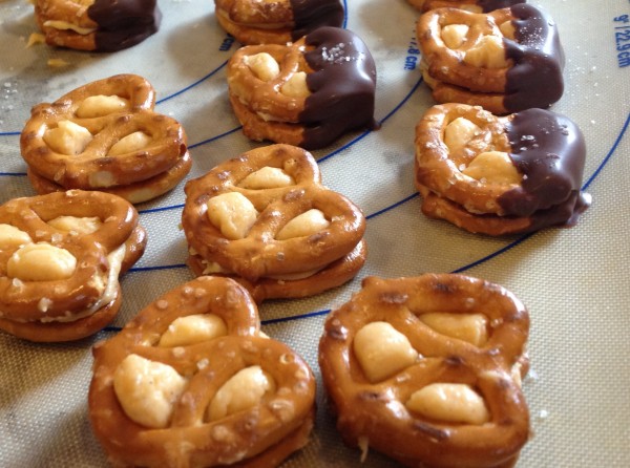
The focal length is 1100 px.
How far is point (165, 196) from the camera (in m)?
0.303
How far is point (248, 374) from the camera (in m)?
0.239
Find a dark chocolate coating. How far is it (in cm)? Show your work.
Pixel: (337, 86)
Edges: (330, 142), (343, 29)
Span in the image = √((343 - 330)² + (142 - 29)²) = 114 px
True span ≈ 3.2 cm
Depth = focal length × true span / span in the image = 1100 × 3.2 / 114 = 30.9 cm
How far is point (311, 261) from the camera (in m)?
0.266
